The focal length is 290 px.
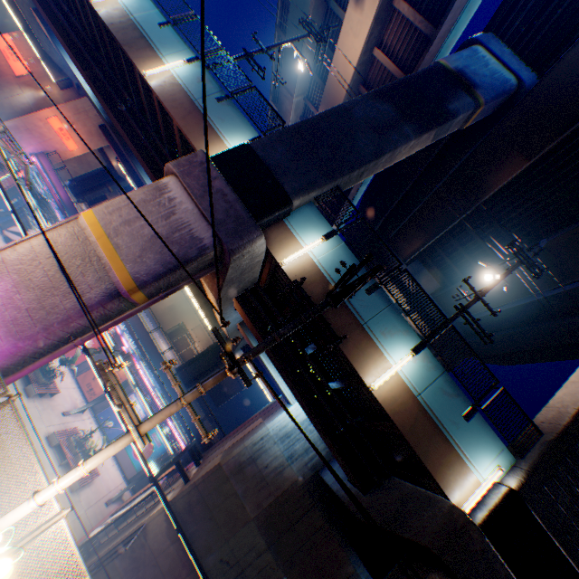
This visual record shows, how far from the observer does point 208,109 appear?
11.9m

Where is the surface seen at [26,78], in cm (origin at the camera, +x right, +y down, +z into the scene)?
(-2837, -2280, 3125)

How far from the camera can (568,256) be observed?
15977 mm

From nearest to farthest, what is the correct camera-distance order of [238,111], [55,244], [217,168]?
[55,244], [217,168], [238,111]

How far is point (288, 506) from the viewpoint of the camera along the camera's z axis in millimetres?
15359

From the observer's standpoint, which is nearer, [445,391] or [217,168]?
[445,391]

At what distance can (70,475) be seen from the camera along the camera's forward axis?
4.99 m

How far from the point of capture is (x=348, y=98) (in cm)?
2189

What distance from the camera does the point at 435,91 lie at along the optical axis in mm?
13234

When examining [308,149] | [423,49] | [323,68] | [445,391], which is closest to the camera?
[445,391]

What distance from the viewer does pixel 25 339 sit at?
25.3 ft

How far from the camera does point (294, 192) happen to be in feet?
34.1

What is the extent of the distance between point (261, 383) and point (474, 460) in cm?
2619

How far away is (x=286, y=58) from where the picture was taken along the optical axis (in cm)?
2442

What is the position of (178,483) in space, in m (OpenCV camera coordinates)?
(-6.93, 12.14, 18.11)

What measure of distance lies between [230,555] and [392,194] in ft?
81.6

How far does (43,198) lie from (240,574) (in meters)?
27.8

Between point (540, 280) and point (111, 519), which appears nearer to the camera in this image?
point (111, 519)

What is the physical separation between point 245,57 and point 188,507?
22640 millimetres

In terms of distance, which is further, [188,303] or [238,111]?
[188,303]

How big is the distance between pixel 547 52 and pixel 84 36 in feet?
79.7

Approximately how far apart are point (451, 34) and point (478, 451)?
841 inches

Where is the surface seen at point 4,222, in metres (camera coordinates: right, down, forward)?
(-29.55, -7.00, 30.06)
